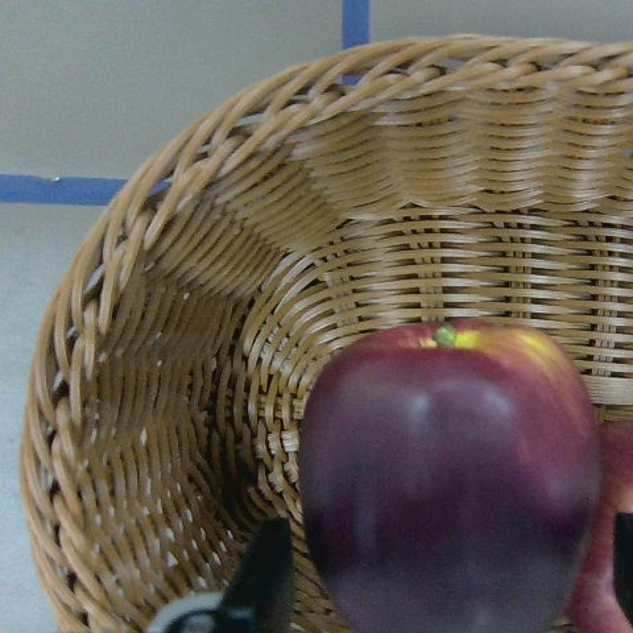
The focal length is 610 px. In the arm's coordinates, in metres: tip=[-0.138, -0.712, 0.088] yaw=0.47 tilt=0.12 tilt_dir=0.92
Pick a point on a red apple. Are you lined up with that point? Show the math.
Red apple: pixel (450, 474)
Going straight down, the gripper lands at: (450, 537)
Error right in the image: about 0.000 m
Error up in the image: about 0.019 m
Image right, in the arm's axes = (cos(yaw), sin(yaw)) = (cos(0.47), sin(0.47)) = (0.892, 0.453)
Image up, in the arm's axes = (-sin(yaw), cos(yaw)) = (-0.453, 0.892)
Move = error right * image right + error up * image up = 0.000 * (0.892, 0.453) + 0.019 * (-0.453, 0.892) = (-0.009, 0.017) m
Goal = tip + move = (-0.138, -0.712) + (-0.009, 0.017) = (-0.147, -0.695) m
Length of the move = sqrt((-0.009)^2 + 0.017^2) = 0.019 m
Lined up (within 0.02 m)? 0.019 < 0.02, so yes
